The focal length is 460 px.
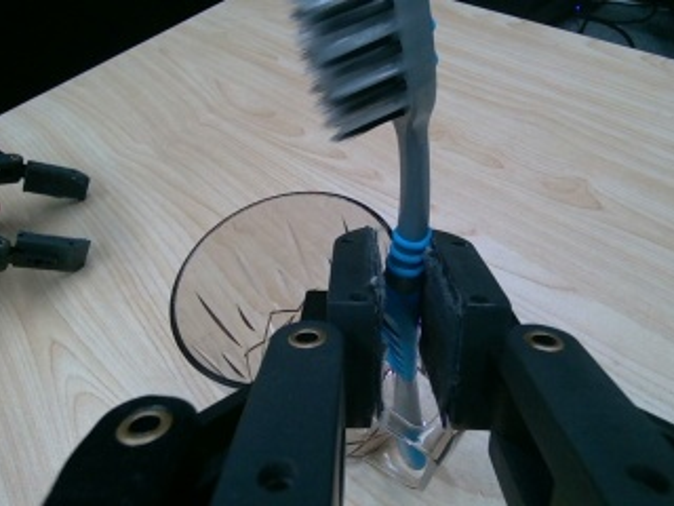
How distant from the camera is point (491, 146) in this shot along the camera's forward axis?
0.318 metres

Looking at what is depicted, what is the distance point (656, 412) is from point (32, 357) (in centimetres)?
32.9

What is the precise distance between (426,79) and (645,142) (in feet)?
0.965

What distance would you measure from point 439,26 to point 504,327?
0.431 metres

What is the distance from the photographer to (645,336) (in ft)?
0.704

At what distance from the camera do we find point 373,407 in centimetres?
8.1

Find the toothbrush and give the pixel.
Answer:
(405, 180)

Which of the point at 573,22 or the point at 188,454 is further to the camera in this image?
the point at 573,22

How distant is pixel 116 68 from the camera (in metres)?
0.494

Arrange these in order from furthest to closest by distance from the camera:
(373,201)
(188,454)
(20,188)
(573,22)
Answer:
(573,22), (20,188), (373,201), (188,454)

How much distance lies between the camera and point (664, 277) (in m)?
0.232

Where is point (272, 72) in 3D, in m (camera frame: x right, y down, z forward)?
(-0.060, -0.169, 0.434)

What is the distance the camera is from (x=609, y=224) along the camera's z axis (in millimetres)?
259

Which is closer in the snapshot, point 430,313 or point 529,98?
point 430,313

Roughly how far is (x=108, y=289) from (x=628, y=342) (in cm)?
30.0

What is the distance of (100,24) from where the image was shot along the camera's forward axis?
2.071 ft

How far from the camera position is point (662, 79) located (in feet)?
1.086

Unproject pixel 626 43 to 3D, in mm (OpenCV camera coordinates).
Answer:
(960, -695, 1456)
